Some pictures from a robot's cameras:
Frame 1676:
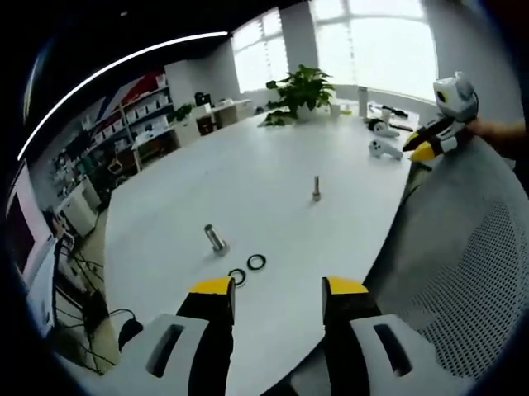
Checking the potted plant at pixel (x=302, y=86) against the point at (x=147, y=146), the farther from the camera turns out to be the point at (x=147, y=146).
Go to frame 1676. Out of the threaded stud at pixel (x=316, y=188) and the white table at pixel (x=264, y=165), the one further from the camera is the white table.
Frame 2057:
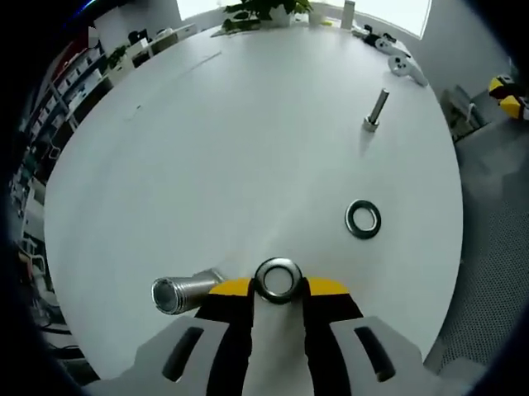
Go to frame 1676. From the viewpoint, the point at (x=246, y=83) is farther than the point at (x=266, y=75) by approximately 1.6 ft.
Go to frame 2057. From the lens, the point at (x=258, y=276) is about 0.4 ft away.
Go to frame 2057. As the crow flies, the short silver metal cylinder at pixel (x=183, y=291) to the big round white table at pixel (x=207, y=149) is 0.5 ft.
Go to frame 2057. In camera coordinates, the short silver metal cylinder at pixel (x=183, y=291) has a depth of 0.2 ft.
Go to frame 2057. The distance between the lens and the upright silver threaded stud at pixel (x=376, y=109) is 0.5 ft.
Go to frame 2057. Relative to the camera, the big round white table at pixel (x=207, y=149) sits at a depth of 0.6 ft.
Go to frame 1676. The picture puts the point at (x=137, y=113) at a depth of 10.4 ft.
